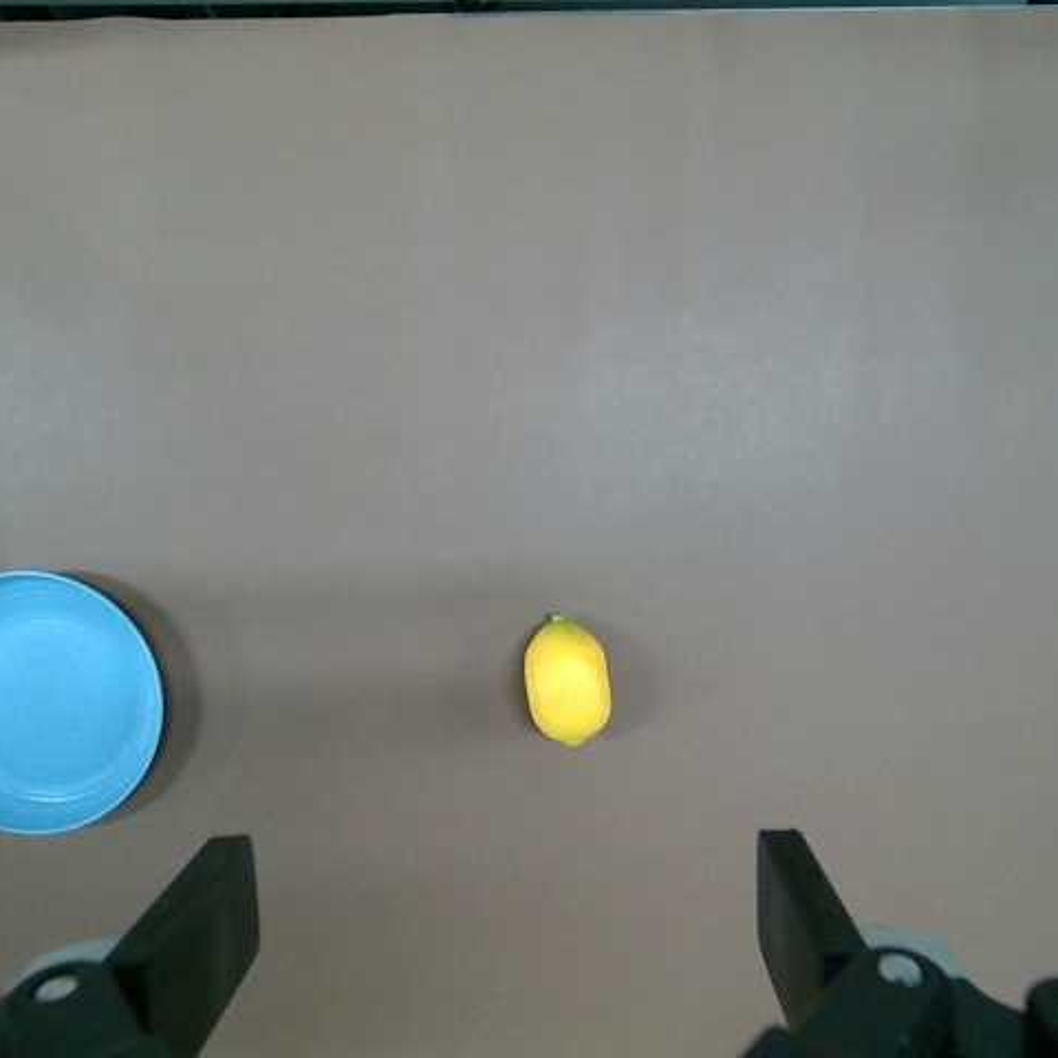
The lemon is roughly 5.7 centimetres across.
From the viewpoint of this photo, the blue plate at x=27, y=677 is 63.7 centimetres away.
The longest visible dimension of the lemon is 8.5 centimetres.
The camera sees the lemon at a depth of 58.1 centimetres.
